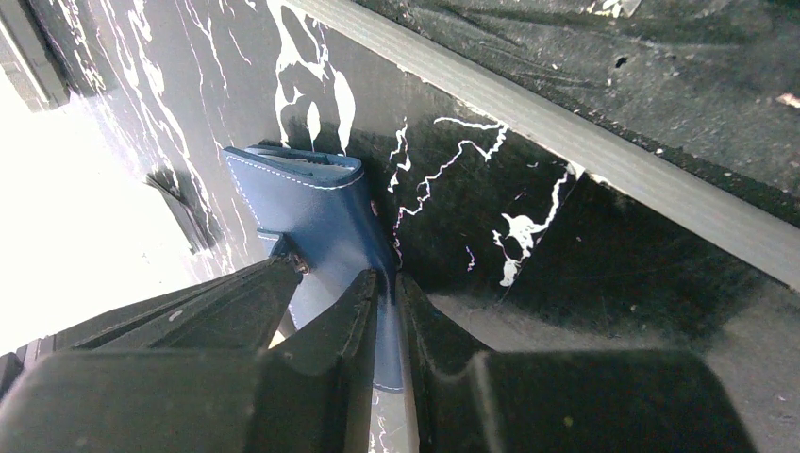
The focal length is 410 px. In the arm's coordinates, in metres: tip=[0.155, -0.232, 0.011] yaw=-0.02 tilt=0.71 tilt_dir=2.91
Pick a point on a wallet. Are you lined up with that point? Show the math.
Wallet: at (301, 188)
Where the gripper would land, going straight down: (394, 271)
Offset right in the image ≈ -0.027 m
Offset up in the image ≈ 0.033 m
Image right, in the arm's axes = (cos(yaw), sin(yaw)) = (cos(-0.02), sin(-0.02)) = (1.000, -0.020)
Image up, in the arm's axes = (-sin(yaw), cos(yaw)) = (0.020, 1.000)
Move = offset right * image right + offset up * image up = -0.027 * (1.000, -0.020) + 0.033 * (0.020, 1.000) = (-0.026, 0.034) m
New position = tip + move = (0.155, -0.232) + (-0.026, 0.034) = (0.129, -0.198) m
Length of the move = sqrt((-0.026)^2 + 0.034^2) = 0.043 m
Lined up (within 0.02 m)? 0.043 >= 0.02, so no
